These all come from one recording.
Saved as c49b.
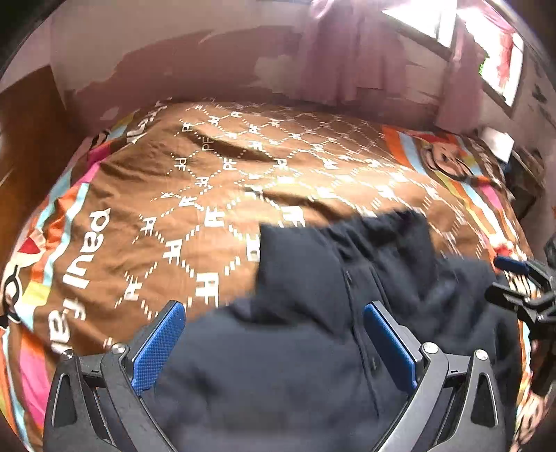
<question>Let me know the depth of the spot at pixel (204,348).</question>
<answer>147 millimeters</answer>
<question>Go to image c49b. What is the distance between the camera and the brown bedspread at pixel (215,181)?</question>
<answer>372 millimeters</answer>
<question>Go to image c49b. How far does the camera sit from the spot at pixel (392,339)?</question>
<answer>74 millimeters</answer>
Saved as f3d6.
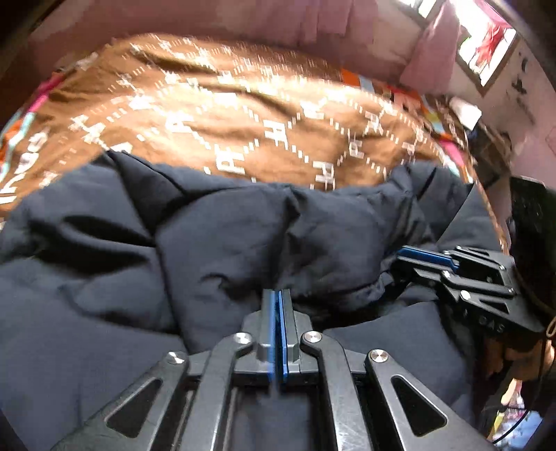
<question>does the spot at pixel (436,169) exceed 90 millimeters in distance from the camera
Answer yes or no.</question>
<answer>yes</answer>
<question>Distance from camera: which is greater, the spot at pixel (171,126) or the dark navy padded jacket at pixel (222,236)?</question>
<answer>the spot at pixel (171,126)</answer>
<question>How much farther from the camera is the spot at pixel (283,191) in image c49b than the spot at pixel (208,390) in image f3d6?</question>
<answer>260 millimeters</answer>
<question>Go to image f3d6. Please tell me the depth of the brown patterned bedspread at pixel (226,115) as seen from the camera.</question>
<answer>202 millimeters</answer>
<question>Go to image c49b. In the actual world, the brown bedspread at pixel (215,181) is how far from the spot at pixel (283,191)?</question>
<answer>141 millimeters</answer>
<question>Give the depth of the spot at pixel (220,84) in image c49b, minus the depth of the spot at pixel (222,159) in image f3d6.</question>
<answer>465 millimeters</answer>
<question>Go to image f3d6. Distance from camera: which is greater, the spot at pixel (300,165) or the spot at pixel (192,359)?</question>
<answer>the spot at pixel (300,165)</answer>
